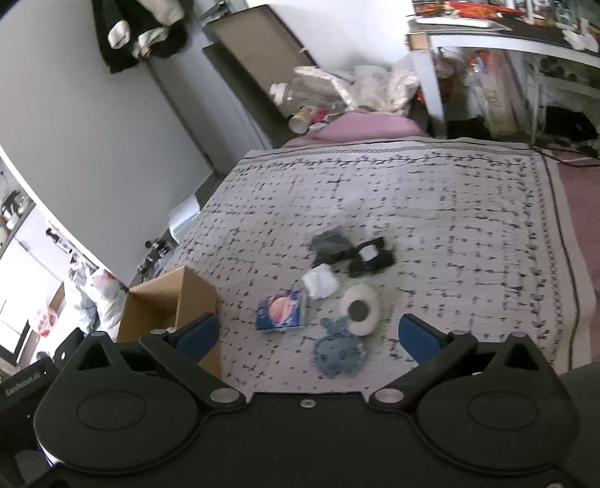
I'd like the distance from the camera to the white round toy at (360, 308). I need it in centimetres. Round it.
30 cm.

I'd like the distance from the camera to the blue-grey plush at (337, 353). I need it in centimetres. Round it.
29 cm.

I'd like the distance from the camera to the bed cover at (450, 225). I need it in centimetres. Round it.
36 cm.

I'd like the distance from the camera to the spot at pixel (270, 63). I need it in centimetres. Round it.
77 cm.

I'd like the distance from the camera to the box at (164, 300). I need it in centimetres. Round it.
44 cm.

